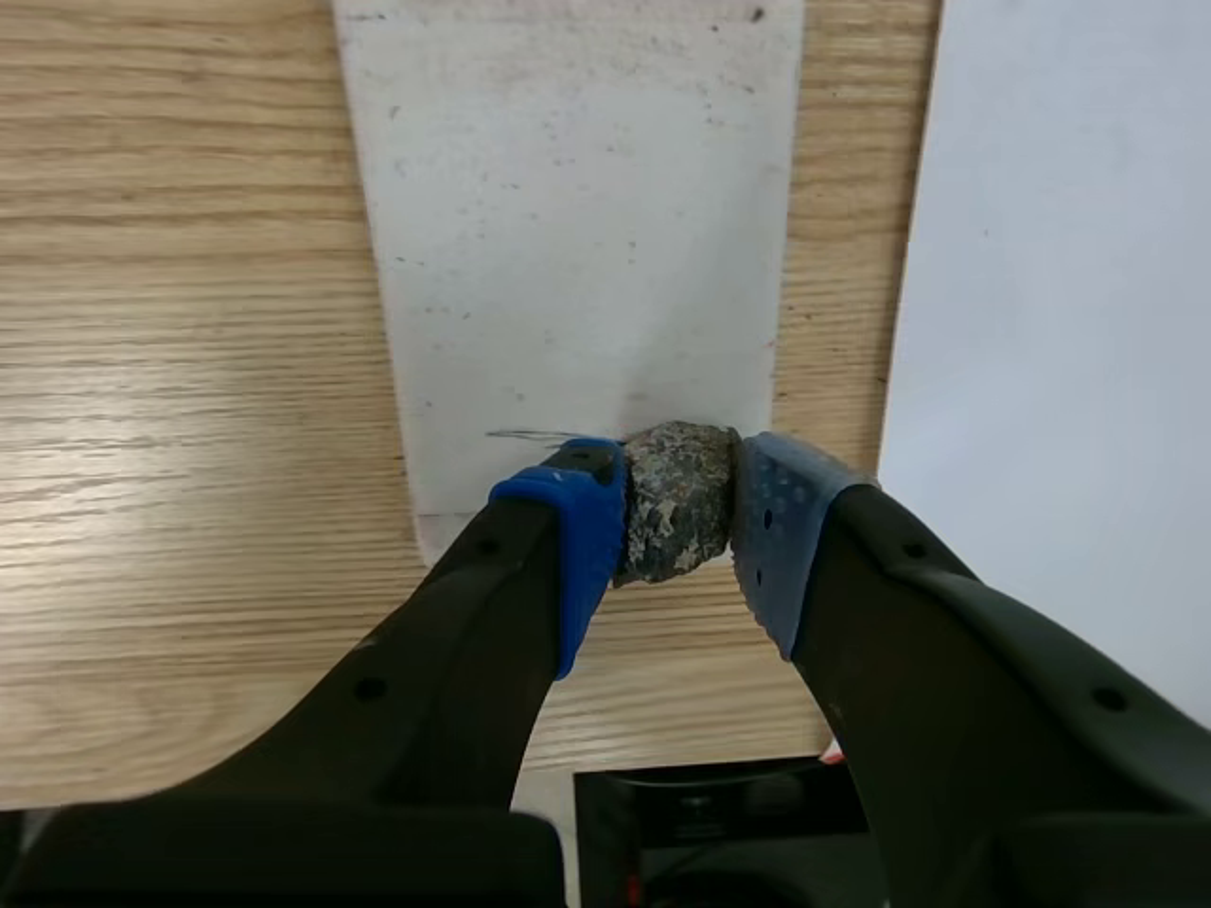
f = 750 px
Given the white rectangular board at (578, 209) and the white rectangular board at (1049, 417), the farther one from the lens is the white rectangular board at (1049, 417).
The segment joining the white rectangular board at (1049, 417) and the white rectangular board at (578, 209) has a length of 98 mm.
